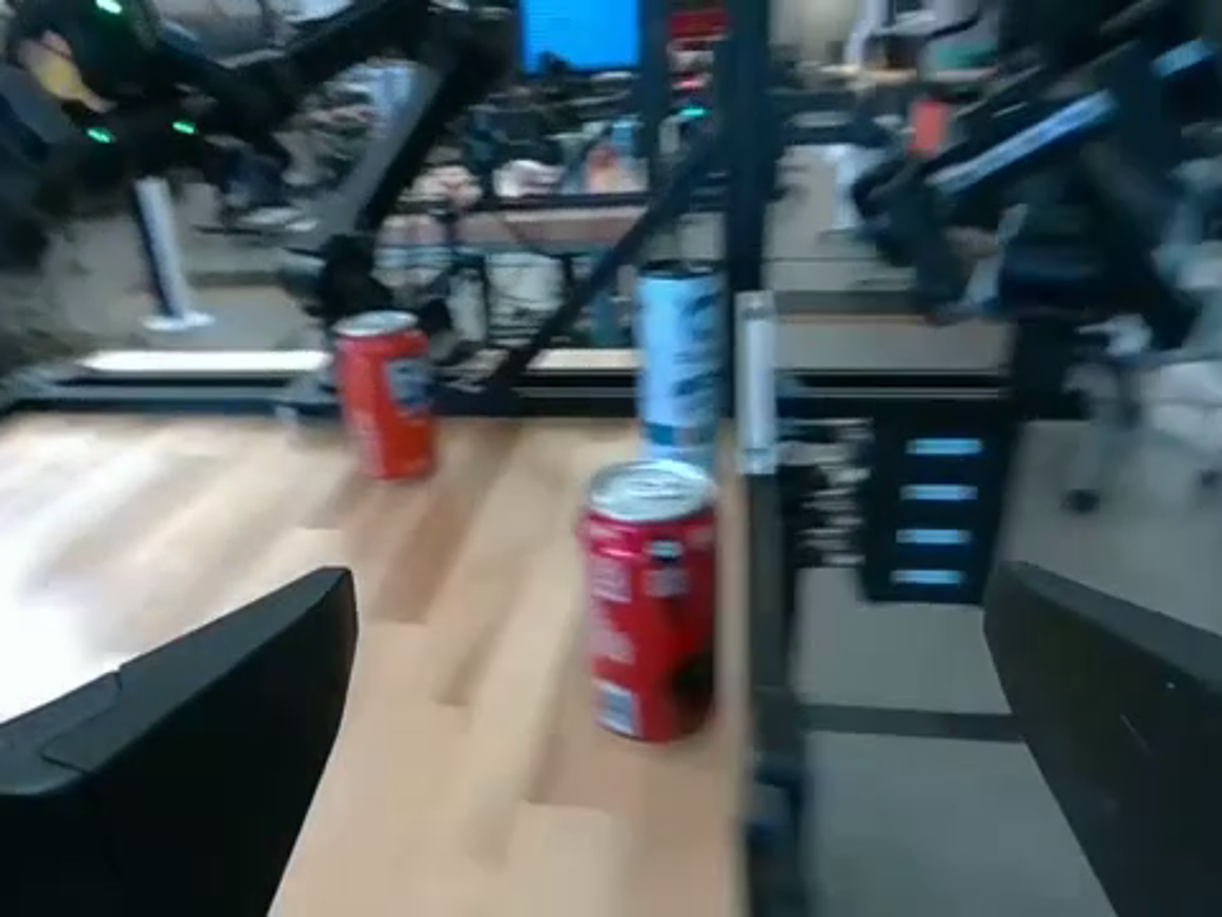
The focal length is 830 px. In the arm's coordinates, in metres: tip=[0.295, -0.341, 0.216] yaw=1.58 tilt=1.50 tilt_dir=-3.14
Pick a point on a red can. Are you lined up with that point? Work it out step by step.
Red can: at (650, 500)
Spot straight below the gripper: below the picture
Offset right in the picture ≈ 0.011 m
Offset up in the picture ≈ 0.221 m
Picture right, in the arm's axes = (cos(yaw), sin(yaw)) = (cos(1.58), sin(1.58)) = (-0.009, 1.000)
Picture up, in the arm's axes = (-sin(yaw), cos(yaw)) = (-1.000, -0.009)
Move = offset right × picture right + offset up × picture up = 0.011 × (-0.009, 1.000) + 0.221 × (-1.000, -0.009) = (-0.221, 0.009) m
New position = tip + move = (0.295, -0.341) + (-0.221, 0.009) = (0.074, -0.332) m
Distance to move = √((-0.221)² + 0.009²) = 0.221 m
Lined up (within 0.02 m)? 0.221 ≥ 0.02, so no
